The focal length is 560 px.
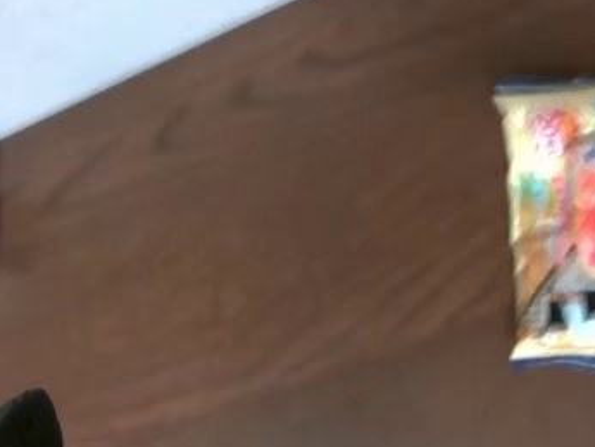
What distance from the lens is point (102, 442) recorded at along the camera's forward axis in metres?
0.490

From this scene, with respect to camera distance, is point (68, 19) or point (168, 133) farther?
point (168, 133)

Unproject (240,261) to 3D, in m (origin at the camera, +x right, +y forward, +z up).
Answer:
(-0.049, 0.496, -0.033)

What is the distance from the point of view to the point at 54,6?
0.489 meters

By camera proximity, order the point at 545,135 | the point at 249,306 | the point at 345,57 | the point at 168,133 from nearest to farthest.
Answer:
1. the point at 545,135
2. the point at 249,306
3. the point at 345,57
4. the point at 168,133

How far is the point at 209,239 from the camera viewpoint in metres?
0.512

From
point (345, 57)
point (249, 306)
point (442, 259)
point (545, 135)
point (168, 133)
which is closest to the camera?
point (545, 135)

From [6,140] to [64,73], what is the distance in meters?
0.123

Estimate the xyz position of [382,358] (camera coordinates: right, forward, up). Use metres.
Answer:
(0.066, 0.434, -0.104)

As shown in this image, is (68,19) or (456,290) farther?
(68,19)

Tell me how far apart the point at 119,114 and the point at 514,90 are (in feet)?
1.274

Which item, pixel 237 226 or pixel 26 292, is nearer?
pixel 237 226

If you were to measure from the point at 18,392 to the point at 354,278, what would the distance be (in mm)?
334

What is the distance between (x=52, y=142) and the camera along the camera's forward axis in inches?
23.84

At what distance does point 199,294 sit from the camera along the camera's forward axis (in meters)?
0.500

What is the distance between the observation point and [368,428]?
1.386 feet

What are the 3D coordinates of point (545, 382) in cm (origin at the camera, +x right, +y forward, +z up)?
(17.8, 39.2, -11.3)

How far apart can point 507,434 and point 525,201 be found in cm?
16.9

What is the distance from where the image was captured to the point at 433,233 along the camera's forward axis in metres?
0.448

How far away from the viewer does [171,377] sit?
0.487m

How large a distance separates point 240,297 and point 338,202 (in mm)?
118

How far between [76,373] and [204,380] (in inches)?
5.07

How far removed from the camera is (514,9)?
47.9cm
